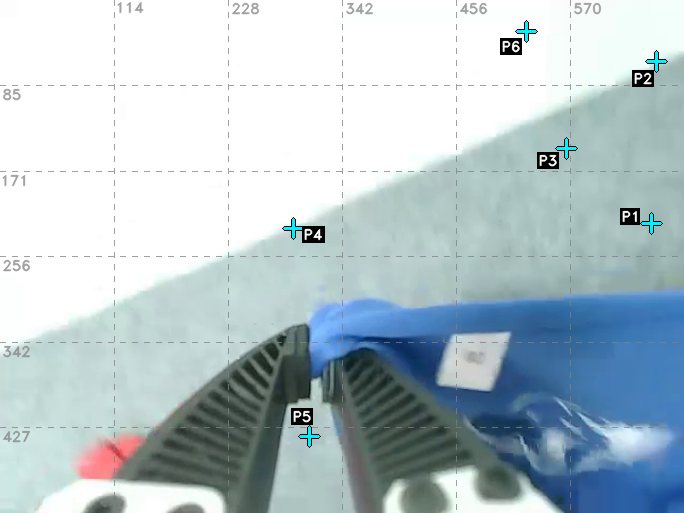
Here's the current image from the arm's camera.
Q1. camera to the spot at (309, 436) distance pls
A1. approx. 35.1 centimetres

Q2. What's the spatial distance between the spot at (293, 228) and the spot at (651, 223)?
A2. approx. 30.6 centimetres

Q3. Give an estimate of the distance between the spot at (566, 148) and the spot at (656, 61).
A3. approx. 16.4 centimetres

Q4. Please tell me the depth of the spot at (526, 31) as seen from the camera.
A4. approx. 47.0 centimetres

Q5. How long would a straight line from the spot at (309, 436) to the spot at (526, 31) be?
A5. approx. 41.7 centimetres

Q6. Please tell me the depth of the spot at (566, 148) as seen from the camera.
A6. approx. 45.6 centimetres

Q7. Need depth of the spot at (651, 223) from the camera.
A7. approx. 41.0 centimetres

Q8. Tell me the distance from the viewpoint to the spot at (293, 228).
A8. approx. 44.7 centimetres

